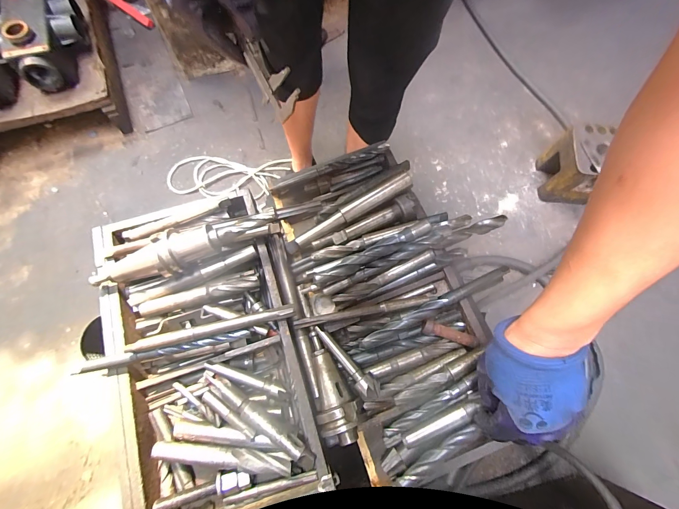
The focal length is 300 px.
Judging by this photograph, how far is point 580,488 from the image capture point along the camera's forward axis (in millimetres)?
645

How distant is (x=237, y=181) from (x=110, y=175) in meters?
0.398

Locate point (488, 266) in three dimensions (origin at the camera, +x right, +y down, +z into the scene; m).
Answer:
(0.450, 0.036, 0.921)

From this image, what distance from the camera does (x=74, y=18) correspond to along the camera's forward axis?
0.906 meters

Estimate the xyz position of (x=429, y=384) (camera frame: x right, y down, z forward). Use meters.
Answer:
(0.118, 0.171, 0.401)

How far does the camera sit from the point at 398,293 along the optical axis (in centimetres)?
44.8

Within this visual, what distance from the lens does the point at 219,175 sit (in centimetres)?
98.2

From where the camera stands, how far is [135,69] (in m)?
1.079

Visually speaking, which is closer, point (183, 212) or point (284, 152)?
point (183, 212)

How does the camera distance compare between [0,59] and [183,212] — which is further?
[0,59]

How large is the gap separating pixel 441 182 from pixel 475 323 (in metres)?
0.678

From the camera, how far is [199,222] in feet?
1.510

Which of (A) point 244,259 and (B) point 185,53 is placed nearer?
(A) point 244,259

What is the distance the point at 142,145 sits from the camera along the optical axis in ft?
3.267

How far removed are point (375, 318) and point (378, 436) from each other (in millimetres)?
159

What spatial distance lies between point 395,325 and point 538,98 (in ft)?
3.699

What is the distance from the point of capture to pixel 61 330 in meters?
0.830

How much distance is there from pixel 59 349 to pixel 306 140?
876 mm

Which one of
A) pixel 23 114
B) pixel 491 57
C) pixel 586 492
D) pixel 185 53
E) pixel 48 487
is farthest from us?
pixel 491 57

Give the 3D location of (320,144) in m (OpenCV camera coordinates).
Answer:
(-0.065, -0.374, 1.033)

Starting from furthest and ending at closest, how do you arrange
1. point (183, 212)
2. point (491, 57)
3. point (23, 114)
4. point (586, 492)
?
point (491, 57) > point (23, 114) > point (586, 492) > point (183, 212)

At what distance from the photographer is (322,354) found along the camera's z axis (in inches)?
16.08

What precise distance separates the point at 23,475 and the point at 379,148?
111.3 cm
